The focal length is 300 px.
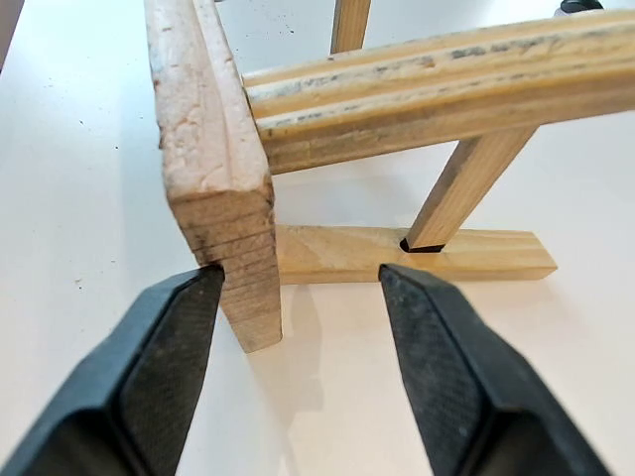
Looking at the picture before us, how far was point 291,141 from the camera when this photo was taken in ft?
0.307

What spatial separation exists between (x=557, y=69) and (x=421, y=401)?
106 mm

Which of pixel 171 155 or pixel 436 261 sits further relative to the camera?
pixel 436 261

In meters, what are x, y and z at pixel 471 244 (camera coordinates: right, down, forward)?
(0.104, -0.007, 0.197)

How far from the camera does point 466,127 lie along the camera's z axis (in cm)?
9.8

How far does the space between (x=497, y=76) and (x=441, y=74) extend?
0.017m

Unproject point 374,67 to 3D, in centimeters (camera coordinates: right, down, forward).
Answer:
(1.9, -5.9, 9.5)

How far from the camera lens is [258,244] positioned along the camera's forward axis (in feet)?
0.294

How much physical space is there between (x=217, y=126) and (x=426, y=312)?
71 millimetres

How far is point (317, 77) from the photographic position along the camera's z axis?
0.096m

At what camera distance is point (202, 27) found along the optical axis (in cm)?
9.8

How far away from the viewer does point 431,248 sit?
18.3 cm

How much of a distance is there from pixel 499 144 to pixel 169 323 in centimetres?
12.7

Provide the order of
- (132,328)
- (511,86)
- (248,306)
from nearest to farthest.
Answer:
(132,328), (511,86), (248,306)

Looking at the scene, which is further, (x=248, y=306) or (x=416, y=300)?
(x=248, y=306)

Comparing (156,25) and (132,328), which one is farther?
(156,25)

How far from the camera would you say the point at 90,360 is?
57mm

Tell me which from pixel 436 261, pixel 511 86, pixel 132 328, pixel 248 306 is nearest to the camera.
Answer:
pixel 132 328

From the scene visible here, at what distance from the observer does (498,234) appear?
0.209m

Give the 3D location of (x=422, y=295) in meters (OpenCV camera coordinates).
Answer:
(0.026, 0.010, 0.073)

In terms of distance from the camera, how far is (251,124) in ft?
0.268

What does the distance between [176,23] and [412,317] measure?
118 mm

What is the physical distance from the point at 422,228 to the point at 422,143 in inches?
2.86
